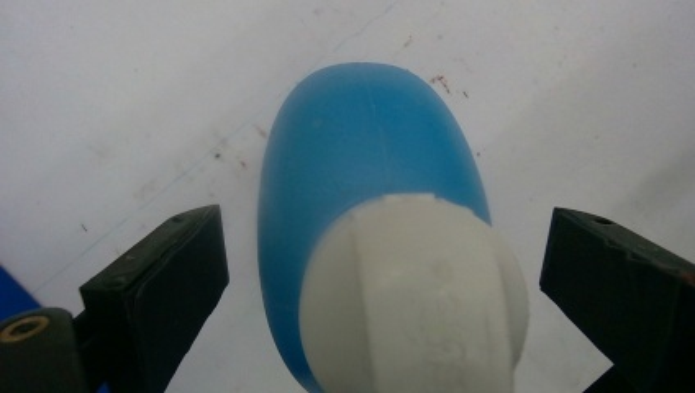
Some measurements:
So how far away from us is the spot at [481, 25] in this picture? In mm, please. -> about 239 mm
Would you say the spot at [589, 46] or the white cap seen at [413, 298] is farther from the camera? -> the spot at [589, 46]
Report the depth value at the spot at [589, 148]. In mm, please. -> about 250 mm
